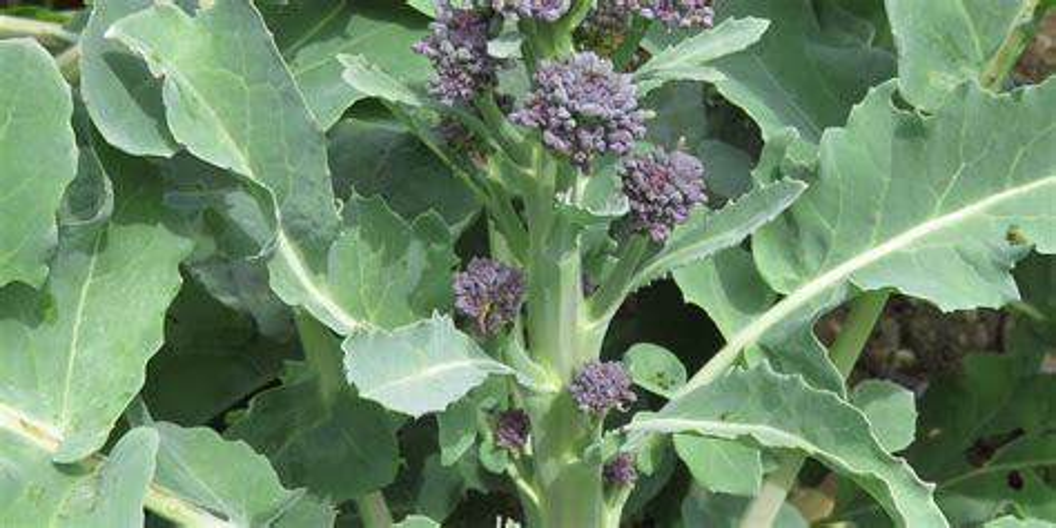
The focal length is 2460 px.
camera depth of the purple sprouting broccoli at (582, 108): 90cm
nearer of the broad leaf at (321, 437) and the green leaf at (417, 366): The green leaf
the surface at (324, 52) observed depth: 113cm
lens-to-surface at (76, 315) distance: 101cm
camera depth of the surface at (65, 415): 101cm
the surface at (876, 395) camera depth: 110cm
